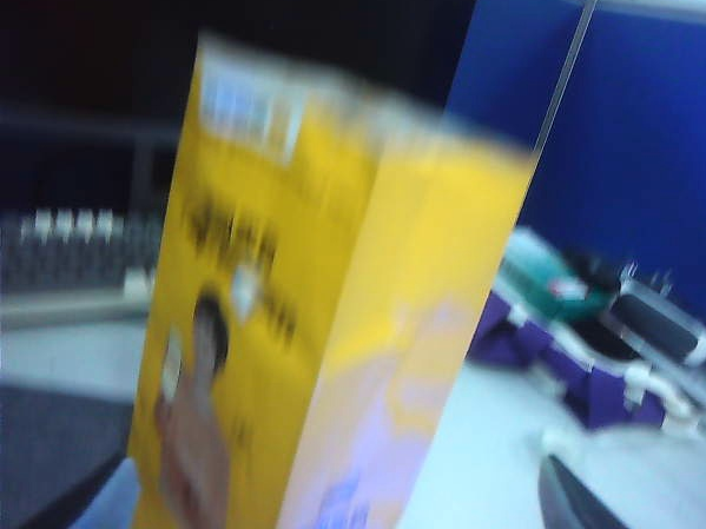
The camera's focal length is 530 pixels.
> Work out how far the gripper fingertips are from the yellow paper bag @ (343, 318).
The fingertips are 0.091m from the yellow paper bag @ (343, 318).
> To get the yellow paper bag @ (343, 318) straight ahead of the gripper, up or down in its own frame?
For pointing at the yellow paper bag @ (343, 318), the required vertical shift in the tool frame is down.
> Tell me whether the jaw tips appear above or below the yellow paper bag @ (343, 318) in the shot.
In the shot, the jaw tips are below the yellow paper bag @ (343, 318).
